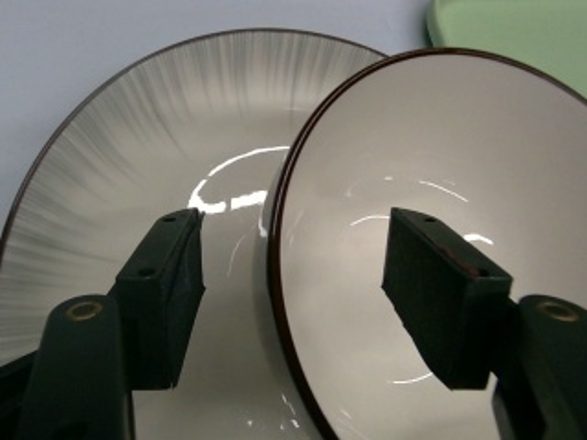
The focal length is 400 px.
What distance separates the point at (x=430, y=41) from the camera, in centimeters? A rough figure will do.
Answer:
21 cm
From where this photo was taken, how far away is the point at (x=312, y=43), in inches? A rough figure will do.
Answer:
6 in
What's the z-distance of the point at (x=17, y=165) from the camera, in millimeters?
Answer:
132 mm
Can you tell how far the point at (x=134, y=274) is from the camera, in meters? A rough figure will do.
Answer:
0.07 m
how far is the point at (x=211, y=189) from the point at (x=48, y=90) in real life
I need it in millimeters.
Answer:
73 mm
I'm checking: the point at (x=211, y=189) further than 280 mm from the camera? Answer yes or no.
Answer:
No
